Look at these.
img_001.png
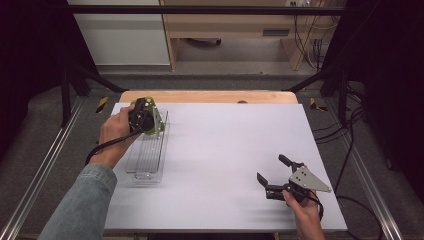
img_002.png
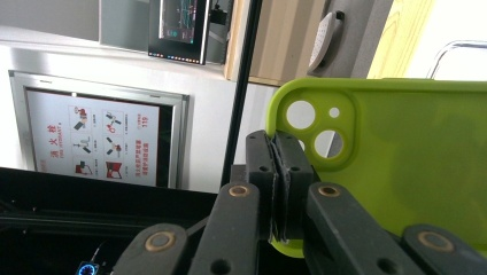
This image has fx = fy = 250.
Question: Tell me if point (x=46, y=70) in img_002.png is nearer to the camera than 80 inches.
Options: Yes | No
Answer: Yes

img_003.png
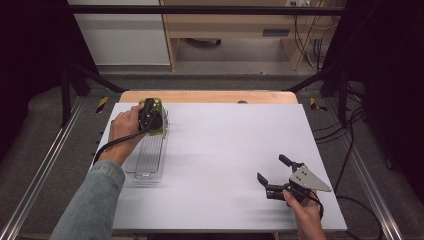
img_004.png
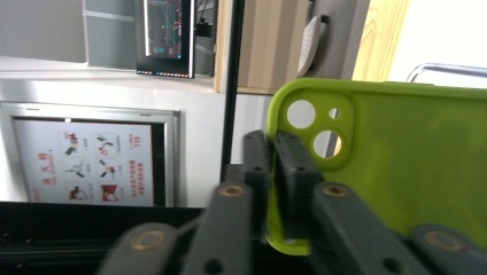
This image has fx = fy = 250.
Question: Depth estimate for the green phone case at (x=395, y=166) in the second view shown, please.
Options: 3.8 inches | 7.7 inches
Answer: 3.8 inches

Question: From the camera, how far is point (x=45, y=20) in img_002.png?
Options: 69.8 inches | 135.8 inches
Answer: 69.8 inches

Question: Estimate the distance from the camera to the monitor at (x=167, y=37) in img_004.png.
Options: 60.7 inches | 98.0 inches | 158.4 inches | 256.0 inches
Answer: 60.7 inches

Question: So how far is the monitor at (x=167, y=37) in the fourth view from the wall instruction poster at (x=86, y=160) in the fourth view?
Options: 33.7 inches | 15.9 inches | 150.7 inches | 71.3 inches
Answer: 33.7 inches

